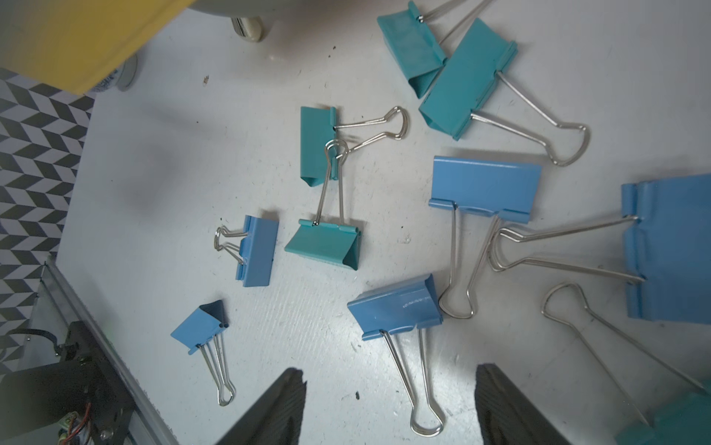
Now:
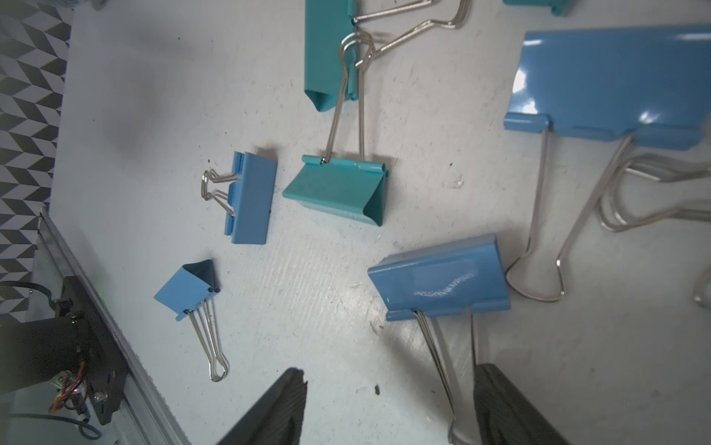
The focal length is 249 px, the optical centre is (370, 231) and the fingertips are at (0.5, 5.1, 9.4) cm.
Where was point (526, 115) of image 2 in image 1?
[440, 200]
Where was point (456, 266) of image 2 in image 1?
[408, 296]
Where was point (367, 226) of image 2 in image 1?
[347, 270]
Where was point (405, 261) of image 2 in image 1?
[374, 295]
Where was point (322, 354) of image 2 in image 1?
[315, 372]
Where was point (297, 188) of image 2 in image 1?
[294, 243]
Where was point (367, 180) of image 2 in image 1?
[346, 238]
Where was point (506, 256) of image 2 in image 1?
[438, 288]
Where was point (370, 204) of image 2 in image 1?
[348, 256]
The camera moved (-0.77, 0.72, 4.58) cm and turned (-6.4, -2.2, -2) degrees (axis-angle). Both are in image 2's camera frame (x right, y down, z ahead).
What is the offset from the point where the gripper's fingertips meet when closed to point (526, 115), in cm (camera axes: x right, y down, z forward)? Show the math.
Same point in image 1: (440, 200)
Lens distortion: small
With the camera's turn undone = (440, 200) rotated by (6.4, 2.2, 2) degrees = (454, 173)
Parallax in x = 454 - 526 = -72 px
Pixels from centre = 454 - 370 = 84 px
Depth = (focal length × move right - pixels from centre × move ahead) / parallax = (249 × (-0.77) - 84 × 4.58) / (-72) = (-191.73 - 384.72) / (-72) = -576.45 / (-72) = 8.0 cm
Right of the camera ≈ 5.0 cm
Down from the camera ≈ -3.5 cm
Offset = (right, down, depth) - fingertips = (5.0, -3.5, 8.0) - (0.5, 5.1, 9.4) = (4.5, -8.6, -1.4) cm
Between the fingers? no
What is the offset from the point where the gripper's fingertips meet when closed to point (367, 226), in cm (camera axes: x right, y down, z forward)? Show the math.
Same point in image 1: (347, 270)
Lens distortion: small, but non-square pixels can throw off triangulation
Estimated depth ≈ 11.8 cm
Right of the camera = (x - centre x) × depth / focal length = (367 - 370) × 11.8 / 249 = -0.1 cm
Down from the camera = (y - centre y) × depth / focal length = (226 - 231) × 11.8 / 249 = -0.2 cm
Offset = (right, down, depth) - fingertips = (-0.1, -0.2, 11.8) - (0.5, 5.1, 9.4) = (-0.6, -5.3, 2.4) cm
Between the fingers? no
